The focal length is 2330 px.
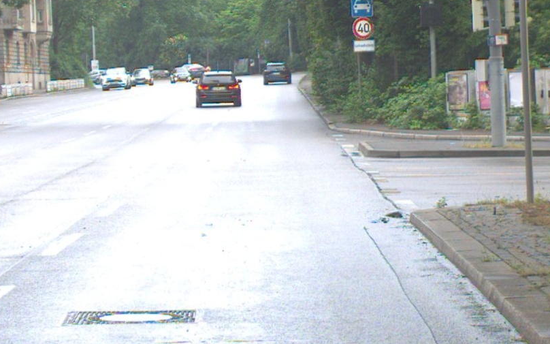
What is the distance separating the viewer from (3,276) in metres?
18.3

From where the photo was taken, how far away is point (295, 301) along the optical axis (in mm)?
15926

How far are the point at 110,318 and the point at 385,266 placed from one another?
4.37 m

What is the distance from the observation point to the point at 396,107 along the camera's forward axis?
61.5 metres

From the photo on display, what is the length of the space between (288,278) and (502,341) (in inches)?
172

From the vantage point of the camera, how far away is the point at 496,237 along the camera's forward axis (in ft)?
65.0

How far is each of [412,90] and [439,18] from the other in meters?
2.11

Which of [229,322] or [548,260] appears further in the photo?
[548,260]

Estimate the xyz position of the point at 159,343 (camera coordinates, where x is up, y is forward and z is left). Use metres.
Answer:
(-0.97, 13.30, 0.66)

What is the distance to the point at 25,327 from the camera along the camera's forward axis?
14.2m

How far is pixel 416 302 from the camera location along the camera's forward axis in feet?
51.0

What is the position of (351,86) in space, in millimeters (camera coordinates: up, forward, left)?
(2569, 70178, -2300)

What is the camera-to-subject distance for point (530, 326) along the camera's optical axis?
13618 mm

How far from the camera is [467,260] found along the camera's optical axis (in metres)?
18.7

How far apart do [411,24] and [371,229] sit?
4049 centimetres

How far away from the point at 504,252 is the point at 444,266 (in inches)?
19.5

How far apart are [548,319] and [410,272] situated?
14.3 ft

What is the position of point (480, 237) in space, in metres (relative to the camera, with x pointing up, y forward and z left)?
(-0.55, 19.92, -1.76)

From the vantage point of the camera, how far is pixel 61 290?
654 inches
